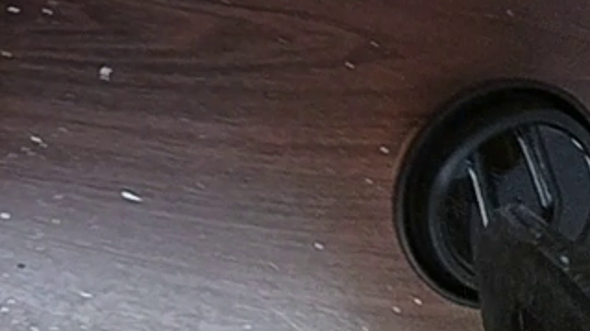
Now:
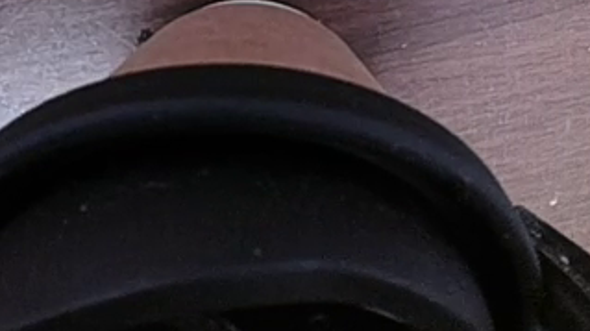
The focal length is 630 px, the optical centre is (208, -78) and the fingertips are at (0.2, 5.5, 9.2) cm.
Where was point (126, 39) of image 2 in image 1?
[404, 124]
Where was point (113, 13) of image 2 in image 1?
[401, 110]
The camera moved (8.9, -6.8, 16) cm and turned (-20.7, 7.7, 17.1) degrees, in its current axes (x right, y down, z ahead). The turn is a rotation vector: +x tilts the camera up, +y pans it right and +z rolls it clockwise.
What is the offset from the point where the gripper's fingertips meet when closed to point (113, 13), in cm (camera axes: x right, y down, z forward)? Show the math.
Match in image 1: (401, 110)
Lens distortion: too large to triangulate
Depth ≈ 16.2 cm
Right of the camera = (x - centre x) × depth / focal length = (113 - 208) × 16.2 / 630 = -2.4 cm
Down from the camera = (y - centre y) × depth / focal length = (13 - (-78)) × 16.2 / 630 = 2.3 cm
Offset = (right, down, depth) - fingertips = (-2.4, 2.3, 16.2) - (0.2, 5.5, 9.2) = (-2.6, -3.2, 7.0) cm
Would the fingertips close on that exact spot? no
